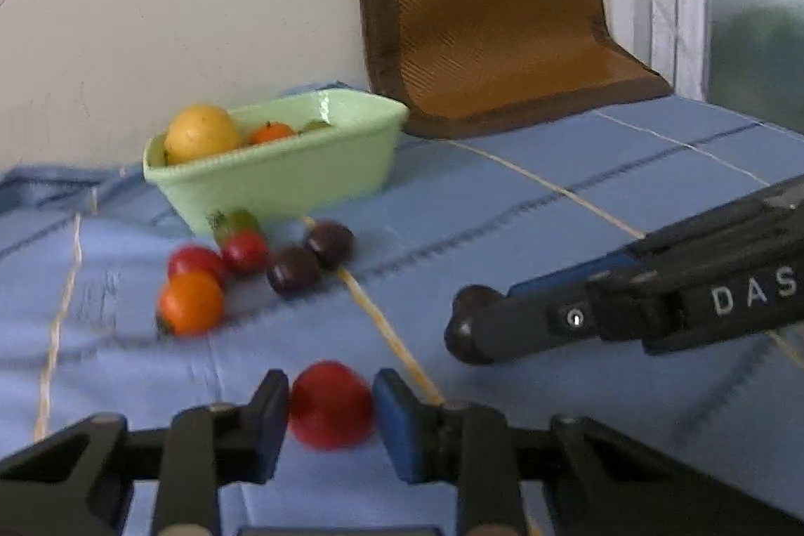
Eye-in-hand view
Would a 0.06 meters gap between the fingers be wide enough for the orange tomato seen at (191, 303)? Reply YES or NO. YES.
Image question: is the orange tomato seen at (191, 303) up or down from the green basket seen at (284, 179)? Down.
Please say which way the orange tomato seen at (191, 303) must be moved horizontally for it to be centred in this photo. Right.
